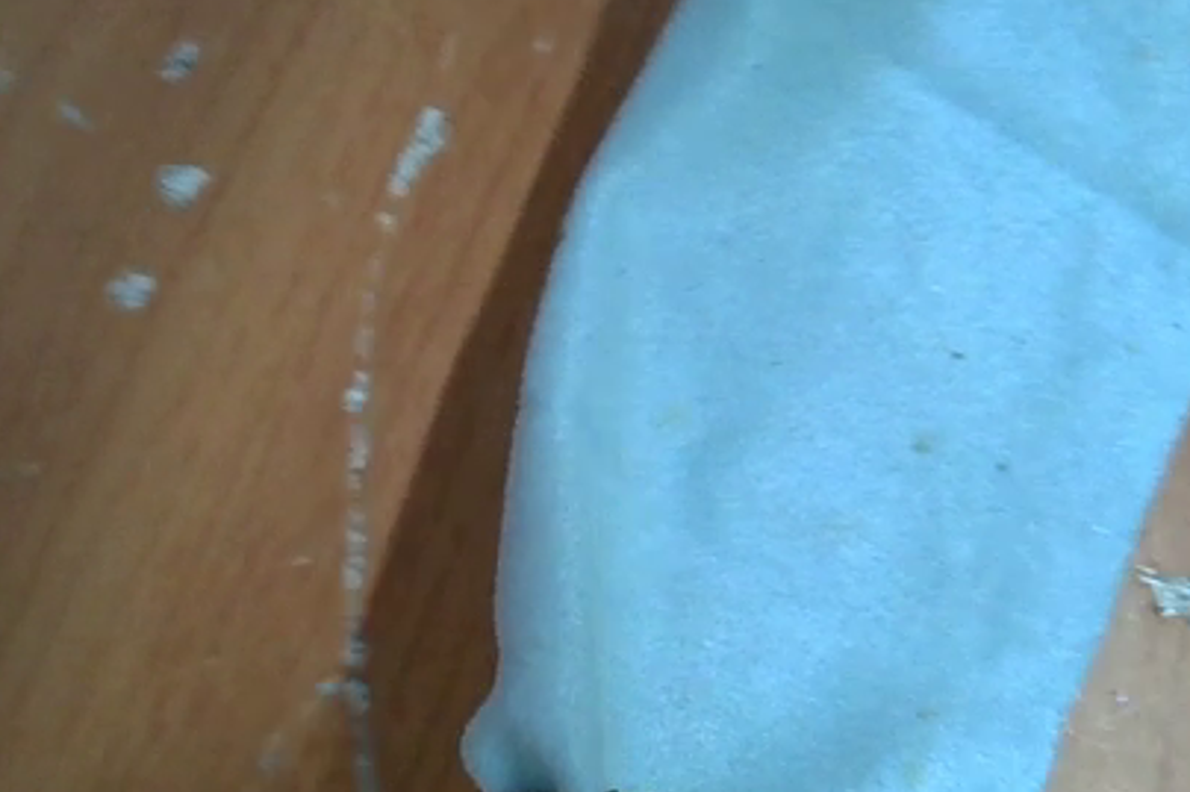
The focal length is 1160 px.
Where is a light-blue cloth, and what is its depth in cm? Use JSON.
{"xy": [964, 145], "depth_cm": 11.4}
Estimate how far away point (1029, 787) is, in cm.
11.1
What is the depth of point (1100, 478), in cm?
11.4
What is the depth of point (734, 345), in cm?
11.0
